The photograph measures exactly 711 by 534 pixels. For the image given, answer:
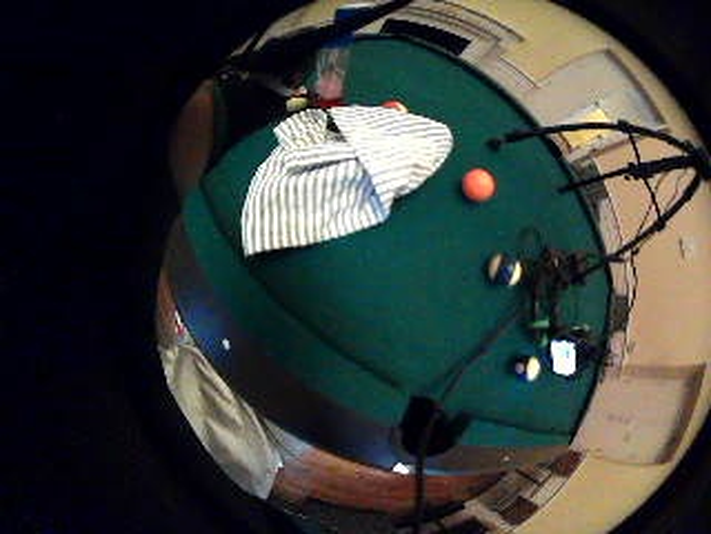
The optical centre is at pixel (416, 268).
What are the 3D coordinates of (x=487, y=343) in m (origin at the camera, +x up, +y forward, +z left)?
(-0.130, 0.287, -0.124)

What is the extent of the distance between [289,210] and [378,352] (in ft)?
0.677

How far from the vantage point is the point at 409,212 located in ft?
0.883

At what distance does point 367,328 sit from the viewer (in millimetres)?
219

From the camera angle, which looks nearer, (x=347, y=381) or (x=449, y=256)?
(x=347, y=381)

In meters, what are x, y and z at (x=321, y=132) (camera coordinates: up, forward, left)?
(0.203, 0.194, 0.142)

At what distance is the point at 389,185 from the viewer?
201 mm

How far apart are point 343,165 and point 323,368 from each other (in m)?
0.235

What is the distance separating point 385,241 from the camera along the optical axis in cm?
24.9

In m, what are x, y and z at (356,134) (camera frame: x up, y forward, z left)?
(0.177, 0.188, 0.079)

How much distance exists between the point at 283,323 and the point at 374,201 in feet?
0.622

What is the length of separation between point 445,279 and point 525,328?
22.7 centimetres

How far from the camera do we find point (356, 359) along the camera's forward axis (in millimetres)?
206

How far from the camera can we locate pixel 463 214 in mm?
306

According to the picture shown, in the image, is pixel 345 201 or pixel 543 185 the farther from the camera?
pixel 543 185

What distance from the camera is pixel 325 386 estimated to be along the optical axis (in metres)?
0.165

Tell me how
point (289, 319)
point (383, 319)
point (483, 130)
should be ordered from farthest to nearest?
1. point (483, 130)
2. point (383, 319)
3. point (289, 319)

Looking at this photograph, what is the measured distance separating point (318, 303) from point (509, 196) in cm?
43.7

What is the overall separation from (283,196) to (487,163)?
41.6 centimetres

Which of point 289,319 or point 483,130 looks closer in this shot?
point 289,319

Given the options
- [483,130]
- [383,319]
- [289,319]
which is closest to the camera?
[289,319]

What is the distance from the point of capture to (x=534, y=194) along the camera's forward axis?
429 mm

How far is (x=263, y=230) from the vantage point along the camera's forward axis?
15.2 centimetres
